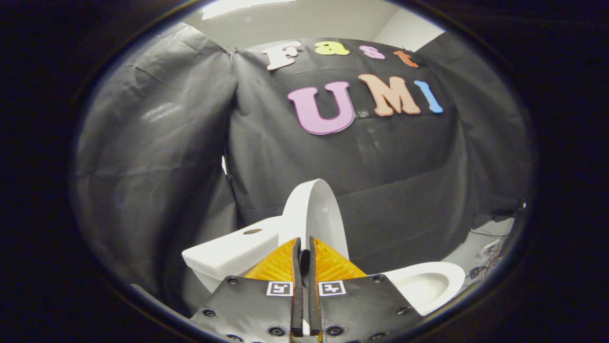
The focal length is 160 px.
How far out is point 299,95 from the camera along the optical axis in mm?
670

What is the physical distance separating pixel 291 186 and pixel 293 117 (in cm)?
36.7

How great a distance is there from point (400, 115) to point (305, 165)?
1.904 feet

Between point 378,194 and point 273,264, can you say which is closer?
point 273,264

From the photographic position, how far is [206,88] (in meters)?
0.482

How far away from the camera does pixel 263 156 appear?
65.9 cm

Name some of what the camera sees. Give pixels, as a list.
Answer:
- tank [228,252]
- pale floor [480,247]
- black cloth wall [157,157]
- bowl [428,286]
- toilet lid [316,209]

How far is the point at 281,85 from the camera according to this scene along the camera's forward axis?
677 mm

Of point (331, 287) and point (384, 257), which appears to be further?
point (384, 257)

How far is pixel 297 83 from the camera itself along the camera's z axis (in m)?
0.665

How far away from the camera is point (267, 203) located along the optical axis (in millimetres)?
630

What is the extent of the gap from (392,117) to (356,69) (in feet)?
1.264

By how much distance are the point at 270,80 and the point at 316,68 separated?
270 mm

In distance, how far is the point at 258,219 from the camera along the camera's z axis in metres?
0.605

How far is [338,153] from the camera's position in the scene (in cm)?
66.5

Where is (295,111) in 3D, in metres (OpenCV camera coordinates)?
(-0.057, -0.361, 0.678)

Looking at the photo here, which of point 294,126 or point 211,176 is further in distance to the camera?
point 294,126

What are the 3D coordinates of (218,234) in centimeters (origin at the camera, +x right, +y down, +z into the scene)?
(-29.6, 21.4, 42.6)
